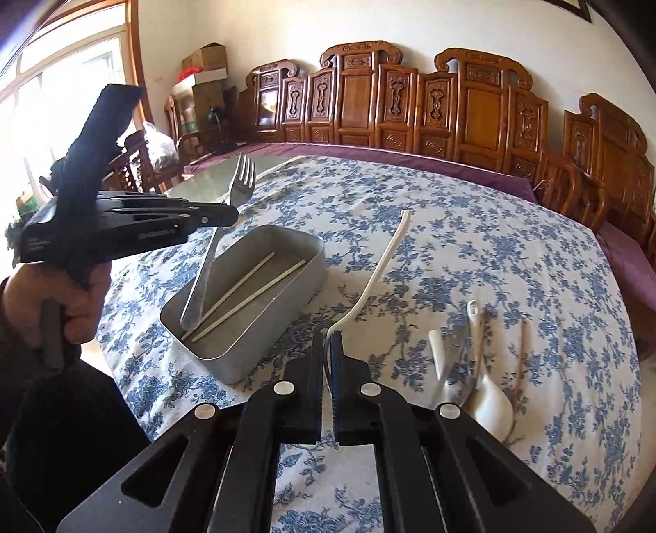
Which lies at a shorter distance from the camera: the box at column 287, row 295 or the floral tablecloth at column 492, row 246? The box.
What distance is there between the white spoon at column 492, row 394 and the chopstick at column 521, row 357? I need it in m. ~0.087 m.
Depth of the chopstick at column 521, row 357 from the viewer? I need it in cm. ~21.8 cm.
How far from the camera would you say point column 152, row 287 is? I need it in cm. ~35.9 cm.
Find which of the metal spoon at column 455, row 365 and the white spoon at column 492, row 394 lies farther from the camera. The metal spoon.
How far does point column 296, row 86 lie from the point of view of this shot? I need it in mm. ~1331 mm.
